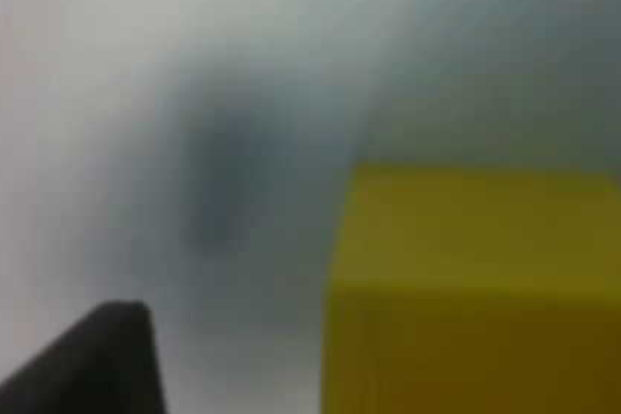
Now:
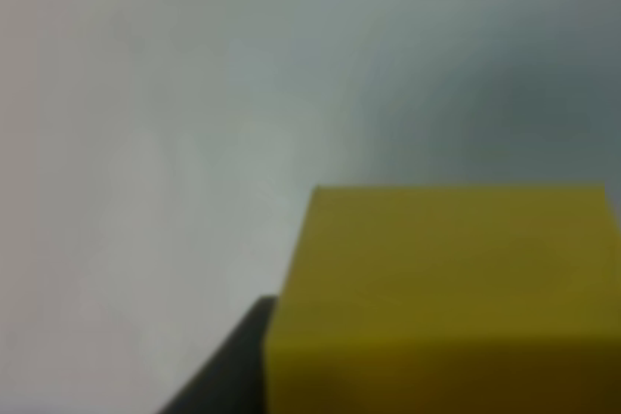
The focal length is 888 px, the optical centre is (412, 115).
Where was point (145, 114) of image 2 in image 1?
out of view
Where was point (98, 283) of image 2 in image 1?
out of view
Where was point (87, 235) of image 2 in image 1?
out of view
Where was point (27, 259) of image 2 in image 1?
out of view
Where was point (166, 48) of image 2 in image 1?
out of view
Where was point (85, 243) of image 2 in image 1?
out of view
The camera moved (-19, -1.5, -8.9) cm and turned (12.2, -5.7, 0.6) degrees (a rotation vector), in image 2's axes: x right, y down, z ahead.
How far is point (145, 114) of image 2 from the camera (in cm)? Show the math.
Match in image 1: out of view, so can't triangulate
Depth by eye ≈ 23.8 cm
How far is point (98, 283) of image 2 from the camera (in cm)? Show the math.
Match in image 1: out of view, so can't triangulate
Depth by eye ≈ 24.2 cm
